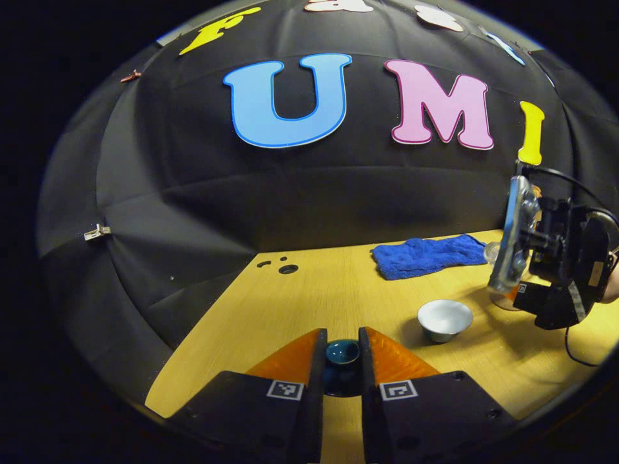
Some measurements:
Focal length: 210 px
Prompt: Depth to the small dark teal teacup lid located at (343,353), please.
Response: 11.3 centimeters, roughly.

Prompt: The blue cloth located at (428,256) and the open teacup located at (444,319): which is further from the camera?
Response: That's the blue cloth.

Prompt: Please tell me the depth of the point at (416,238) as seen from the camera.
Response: 57.8 centimeters from the camera.

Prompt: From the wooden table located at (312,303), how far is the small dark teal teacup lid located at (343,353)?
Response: Around 29.8 centimeters, point to point.

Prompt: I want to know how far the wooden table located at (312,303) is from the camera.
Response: Looks like 40.1 centimeters.

